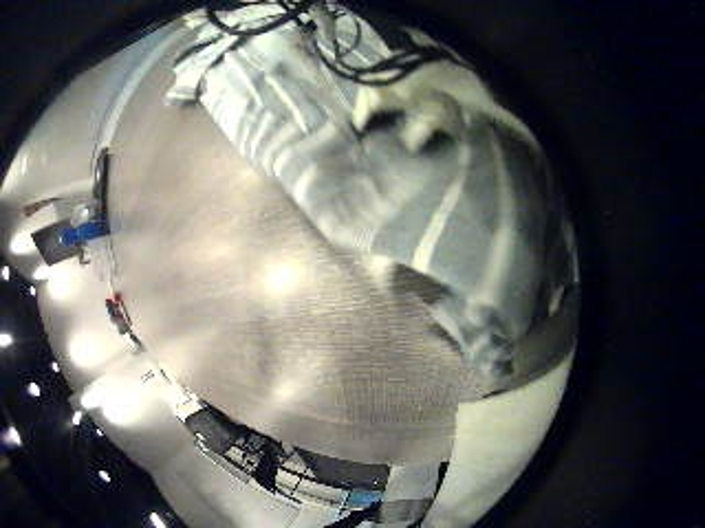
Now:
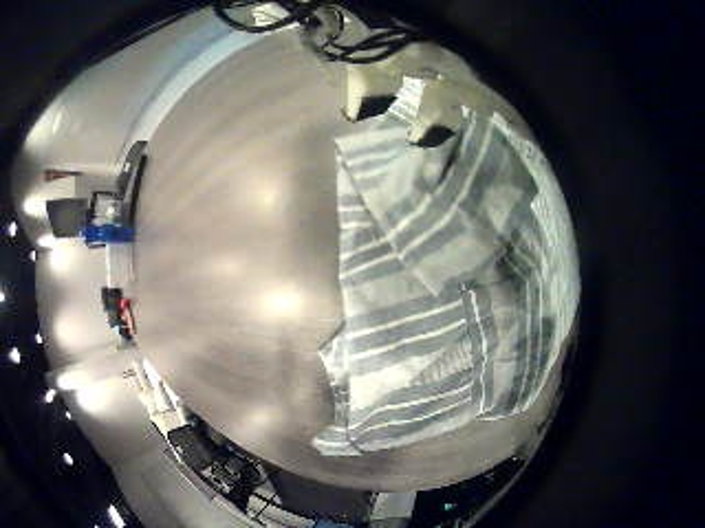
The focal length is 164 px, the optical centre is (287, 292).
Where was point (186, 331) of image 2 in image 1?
[144, 285]
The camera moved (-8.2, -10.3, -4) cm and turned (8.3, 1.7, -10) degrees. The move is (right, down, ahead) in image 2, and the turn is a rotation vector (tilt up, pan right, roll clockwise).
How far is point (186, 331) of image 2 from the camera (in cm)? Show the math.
Match in image 1: (144, 285)
Lens distortion: too large to triangulate
Depth by eye: about 29.5 cm
